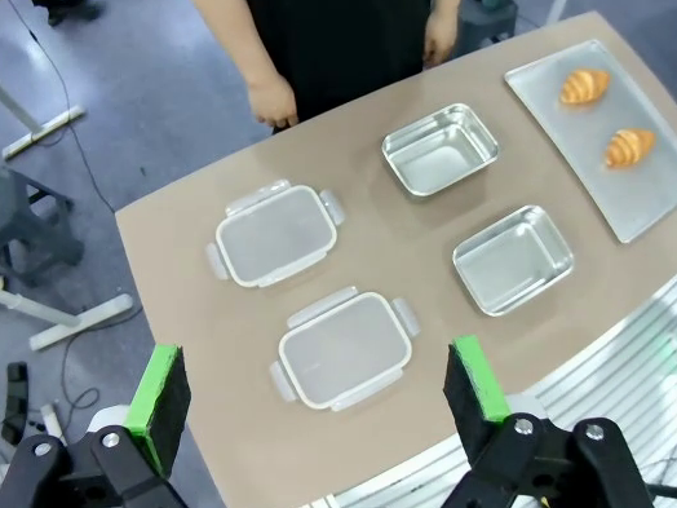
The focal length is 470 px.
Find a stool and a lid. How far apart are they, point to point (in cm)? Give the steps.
Stool: at (47, 238), depth: about 155.8 cm
Lid: at (353, 345), depth: about 71.0 cm
Offset in the image plane: about 107.8 cm
Depth offset = 155.8 - 71.0 = 84.8 cm
Straight-line distance = sqrt(offset in the image plane^2 + depth offset^2) = sqrt(107.8^2 + 84.8^2) = 137.2 cm
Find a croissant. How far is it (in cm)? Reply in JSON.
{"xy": [629, 145], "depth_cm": 75.3}
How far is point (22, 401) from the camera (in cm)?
154.0
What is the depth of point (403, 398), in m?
0.68
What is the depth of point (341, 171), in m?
0.82
